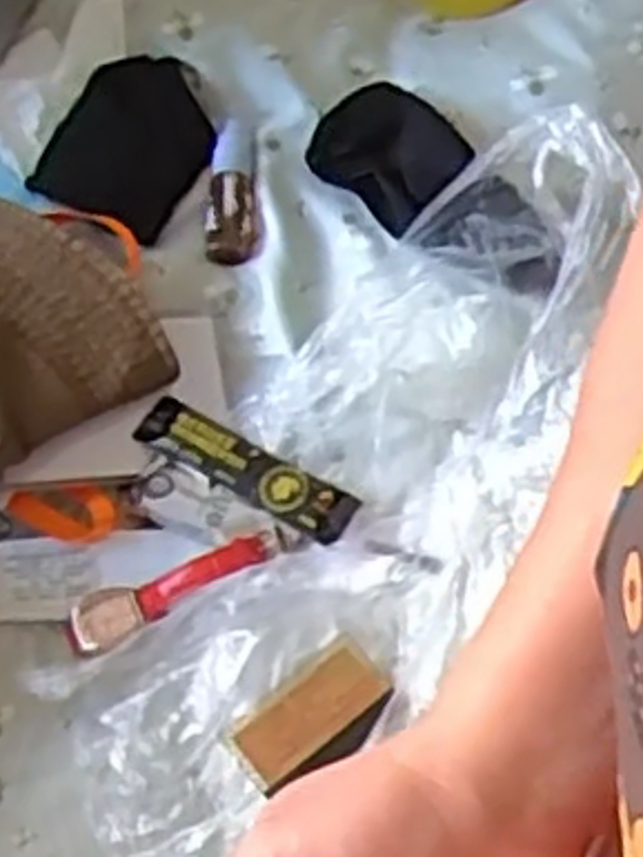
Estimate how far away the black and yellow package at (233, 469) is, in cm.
70.0
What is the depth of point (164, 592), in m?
0.679
